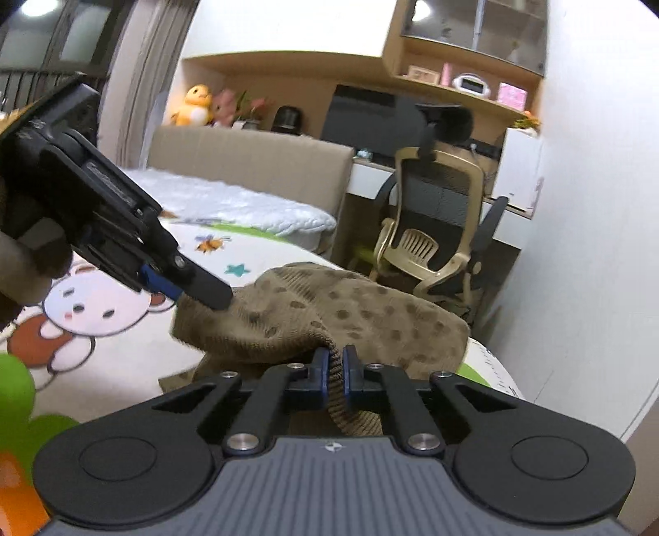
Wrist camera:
Q1. Guess how far the spot at pixel x=273, y=227 is from the lens. Answer in cm. Tell me briefly.
A1. Maybe 97.5 centimeters.

Q2. how far away is the spot at pixel x=342, y=180 from the camera in this shot
Answer in cm. Answer in a sentence.
A2. Its depth is about 147.3 centimeters.

Q3. Need depth of the spot at pixel x=494, y=209 from the camera. Answer in cm. Tell me briefly.
A3. Depth: 99.3 centimeters.

Q4. Estimate the camera's range to the spot at pixel x=567, y=210. Answer in cm. Tell me briefly.
A4. Maybe 86.8 centimeters.

Q5. For the log: distance between the spot at pixel x=273, y=227 and the spot at pixel x=225, y=174? Answer in cm. Answer in a sentence.
A5. It's about 87.8 centimeters.

Q6. Say the depth of the spot at pixel x=225, y=174. Answer in cm. Tell me briefly.
A6. Depth: 161.3 centimeters.

Q7. Estimate the camera's range to the spot at pixel x=587, y=358. Answer in cm. Tell me briefly.
A7. 54.3 centimeters or so.

Q8. How far is the spot at pixel x=494, y=209 to the spot at pixel x=170, y=202? Answer in cm. Tell me briefly.
A8. approx 116.3 centimeters

